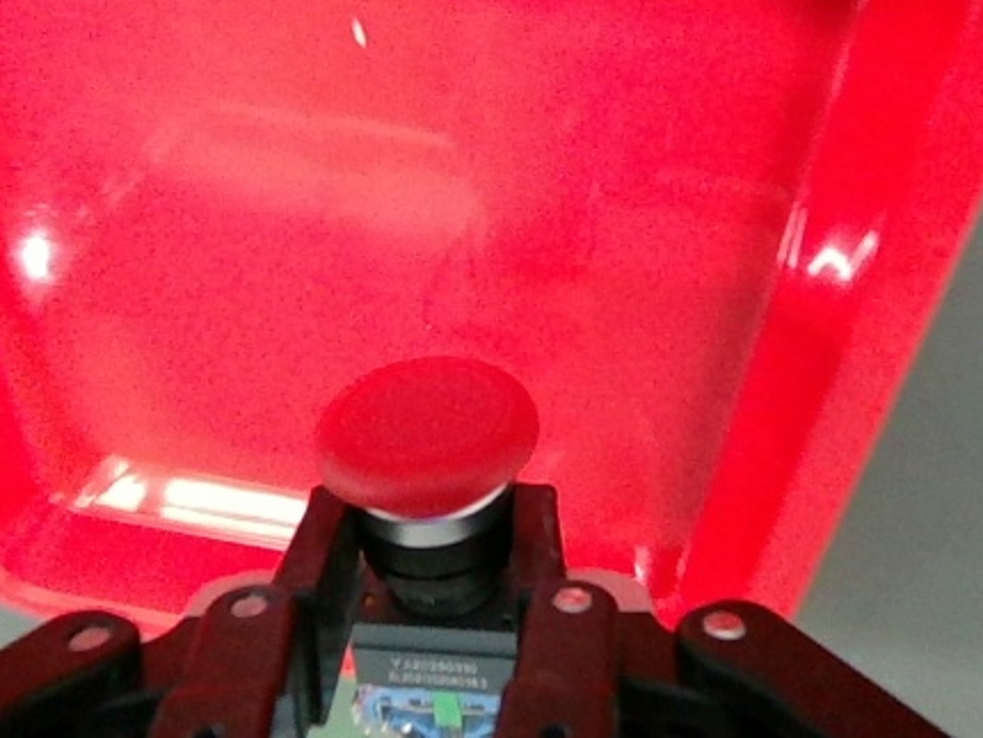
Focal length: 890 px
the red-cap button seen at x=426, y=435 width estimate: 3.6 cm.
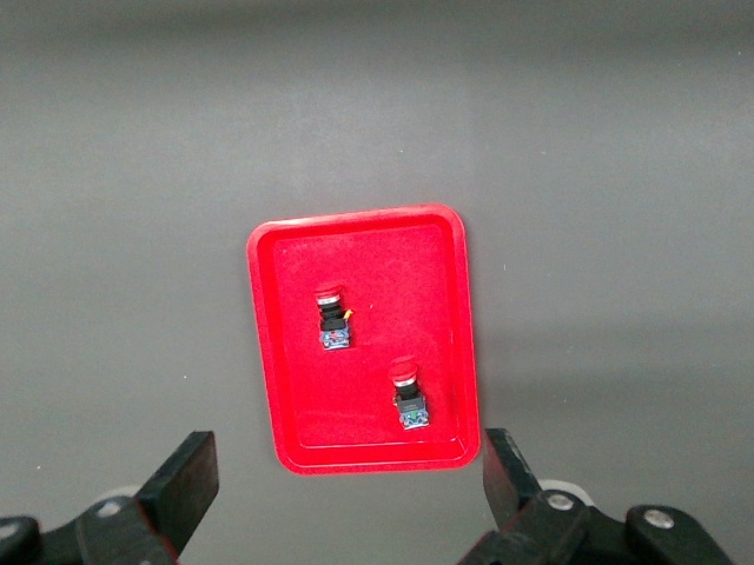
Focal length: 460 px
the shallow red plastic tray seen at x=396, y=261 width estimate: 26.5 cm.
